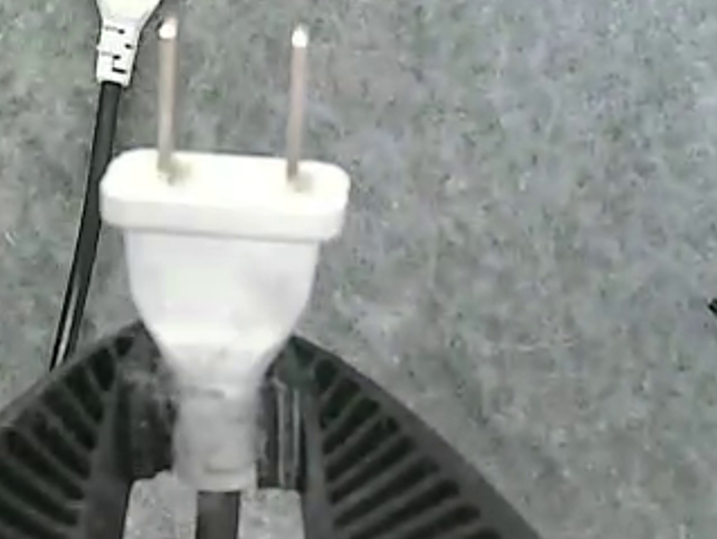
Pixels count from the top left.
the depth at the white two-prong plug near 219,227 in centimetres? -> 11.3
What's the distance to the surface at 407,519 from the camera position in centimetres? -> 10.1
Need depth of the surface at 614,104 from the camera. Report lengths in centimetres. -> 32.6
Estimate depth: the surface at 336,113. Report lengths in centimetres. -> 29.6
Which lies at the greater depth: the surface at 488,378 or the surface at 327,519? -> surface at 488,378
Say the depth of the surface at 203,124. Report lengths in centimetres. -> 28.3
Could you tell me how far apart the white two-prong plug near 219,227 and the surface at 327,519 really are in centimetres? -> 3.4
